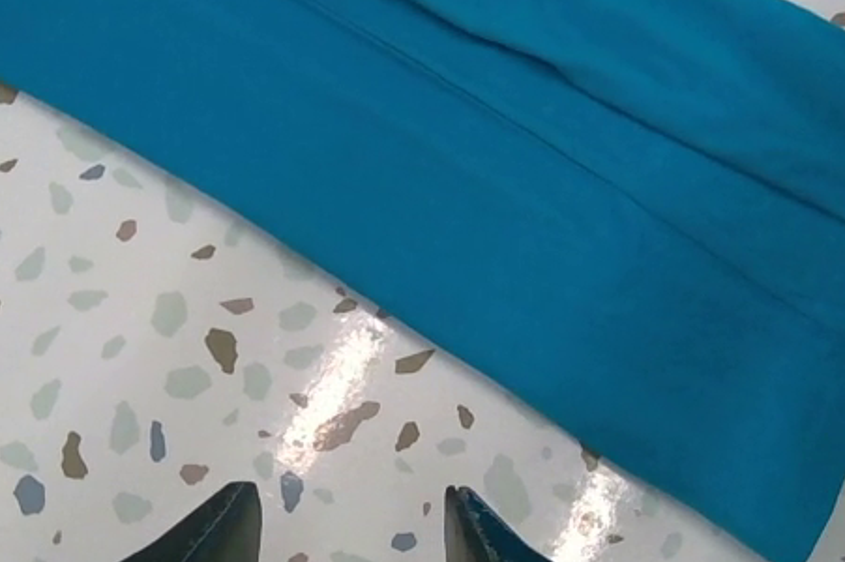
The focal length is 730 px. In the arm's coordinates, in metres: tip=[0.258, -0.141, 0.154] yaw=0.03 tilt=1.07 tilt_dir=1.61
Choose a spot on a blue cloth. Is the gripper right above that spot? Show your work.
Blue cloth: pixel (671, 274)
Where the gripper would land: (371, 524)
Gap right in the picture ≈ 0.130 m
Gap up in the picture ≈ 0.106 m
Picture right, in the arm's axes = (cos(yaw), sin(yaw)) = (cos(0.03), sin(0.03)) = (1.000, 0.030)
Picture up, in the arm's axes = (-sin(yaw), cos(yaw)) = (-0.030, 1.000)
Move = gap right × picture right + gap up × picture up = 0.130 × (1.000, 0.030) + 0.106 × (-0.030, 1.000) = (0.127, 0.110) m
Goal = tip + move = (0.258, -0.141) + (0.127, 0.110) = (0.385, -0.031) m
Length of the move = √(0.127² + 0.110²) = 0.168 m
Lined up (within 0.02 m)? 0.168 ≥ 0.02, so no
